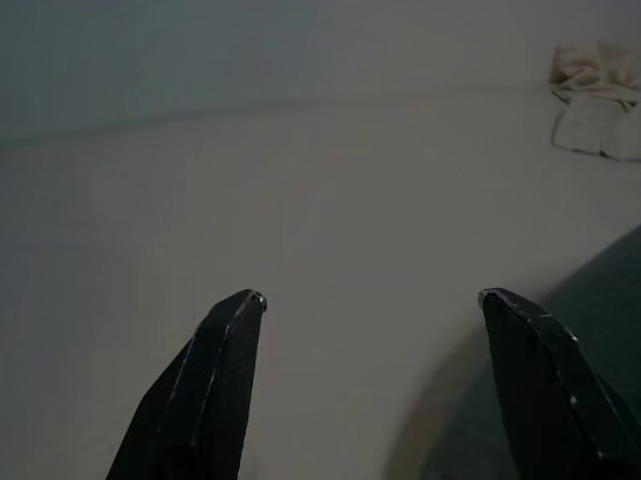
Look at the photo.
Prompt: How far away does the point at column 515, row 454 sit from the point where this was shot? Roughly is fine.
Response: 0.09 meters.

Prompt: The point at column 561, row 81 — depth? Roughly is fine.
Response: 0.91 meters.

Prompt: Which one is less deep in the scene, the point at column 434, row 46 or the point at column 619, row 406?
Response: The point at column 619, row 406.

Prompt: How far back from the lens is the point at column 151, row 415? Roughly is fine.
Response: 0.07 meters.

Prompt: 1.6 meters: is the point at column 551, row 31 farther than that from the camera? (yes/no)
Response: No.

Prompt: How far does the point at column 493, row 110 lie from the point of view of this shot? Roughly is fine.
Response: 0.86 meters.

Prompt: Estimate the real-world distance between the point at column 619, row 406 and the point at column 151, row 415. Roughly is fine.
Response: 0.07 meters.

